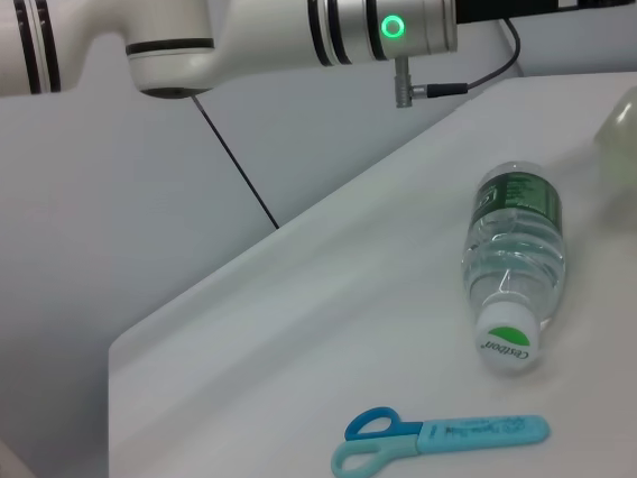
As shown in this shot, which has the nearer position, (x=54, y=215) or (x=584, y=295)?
(x=584, y=295)

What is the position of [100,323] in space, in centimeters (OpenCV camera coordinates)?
(-25.4, 9.9, 80.3)

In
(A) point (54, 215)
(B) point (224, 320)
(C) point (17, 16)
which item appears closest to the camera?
(C) point (17, 16)

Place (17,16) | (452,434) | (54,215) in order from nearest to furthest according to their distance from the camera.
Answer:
(452,434), (17,16), (54,215)

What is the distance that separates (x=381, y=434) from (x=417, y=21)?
22.8 centimetres

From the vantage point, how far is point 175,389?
1.925ft

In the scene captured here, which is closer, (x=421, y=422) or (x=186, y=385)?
(x=421, y=422)

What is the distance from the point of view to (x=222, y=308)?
697 millimetres

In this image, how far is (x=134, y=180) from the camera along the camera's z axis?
787mm

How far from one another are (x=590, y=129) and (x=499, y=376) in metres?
0.314

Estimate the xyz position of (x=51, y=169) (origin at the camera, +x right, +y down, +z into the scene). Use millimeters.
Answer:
(-291, -75, 754)

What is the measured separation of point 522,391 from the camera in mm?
358

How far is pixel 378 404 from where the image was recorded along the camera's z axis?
1.363 feet

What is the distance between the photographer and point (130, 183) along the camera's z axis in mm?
786

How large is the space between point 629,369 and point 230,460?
253mm

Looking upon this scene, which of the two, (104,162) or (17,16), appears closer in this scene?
(17,16)

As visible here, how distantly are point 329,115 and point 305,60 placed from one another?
0.446 metres

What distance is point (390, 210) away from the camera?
0.684m

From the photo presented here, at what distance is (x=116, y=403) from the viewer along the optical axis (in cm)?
62.9

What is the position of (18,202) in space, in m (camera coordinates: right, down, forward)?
(-0.323, -0.039, 0.748)

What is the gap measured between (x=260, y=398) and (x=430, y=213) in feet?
0.786

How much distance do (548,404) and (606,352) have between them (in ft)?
0.139

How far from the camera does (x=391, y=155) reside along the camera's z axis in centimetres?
84.2
